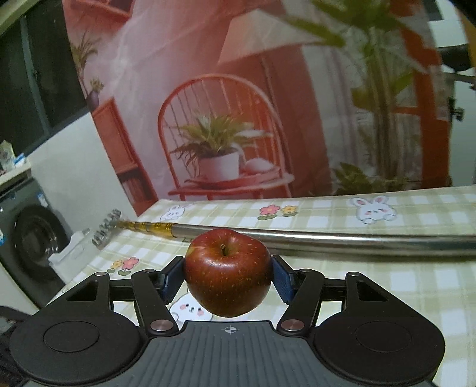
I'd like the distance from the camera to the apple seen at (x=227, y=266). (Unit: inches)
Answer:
4.8 in
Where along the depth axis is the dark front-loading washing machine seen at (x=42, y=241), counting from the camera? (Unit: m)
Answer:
1.118 m
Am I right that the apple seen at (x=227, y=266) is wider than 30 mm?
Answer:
yep
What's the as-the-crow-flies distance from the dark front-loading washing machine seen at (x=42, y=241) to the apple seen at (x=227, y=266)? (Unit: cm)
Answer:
162.9 cm
